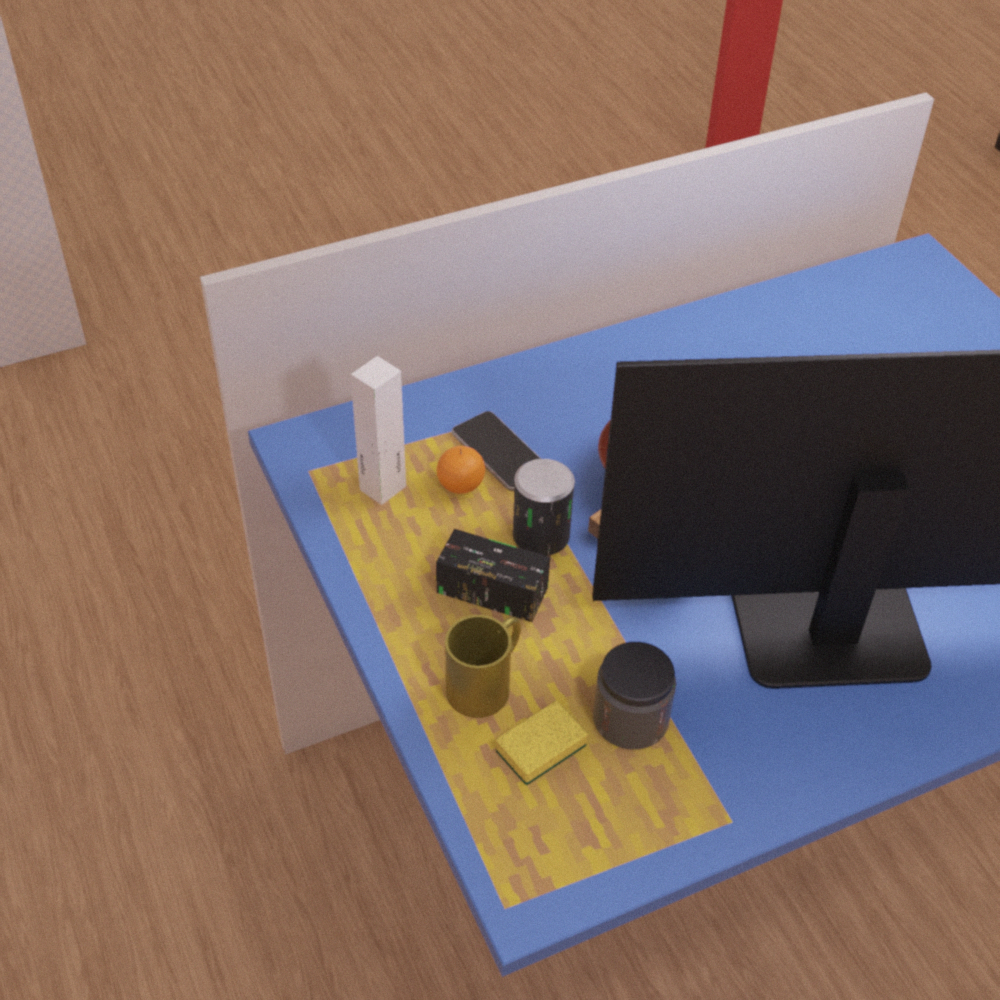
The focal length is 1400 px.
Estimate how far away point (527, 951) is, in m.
1.419
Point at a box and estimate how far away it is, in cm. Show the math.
Location: (379, 429)
Endpoints: (355, 432), (402, 428)
Size in the image = √((402 − 355)² + (432 − 428)²) = 47 px
True size ≈ 5.9 cm
Distance = focal length × true size ÷ size in the image = 1400 × 5.9 ÷ 47 = 175.7 cm
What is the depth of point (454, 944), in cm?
239.7
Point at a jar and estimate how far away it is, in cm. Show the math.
Location: (634, 695)
Endpoints: (627, 748), (642, 642)
Size in the image = √((642 − 627)² + (748 − 642)²) = 107 px
True size ≈ 12.1 cm
Distance = focal length × true size ÷ size in the image = 1400 × 12.1 ÷ 107 = 158.3 cm
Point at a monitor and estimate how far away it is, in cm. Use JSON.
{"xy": [805, 500], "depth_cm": 152.5}
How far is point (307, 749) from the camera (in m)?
2.658
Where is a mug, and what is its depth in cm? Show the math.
Location: (479, 649)
Endpoints: (483, 615), (483, 717)
Size in the image = 717 − 615 = 102 px
True size ≈ 11.8 cm
Distance = focal length × true size ÷ size in the image = 1400 × 11.8 ÷ 102 = 162.0 cm
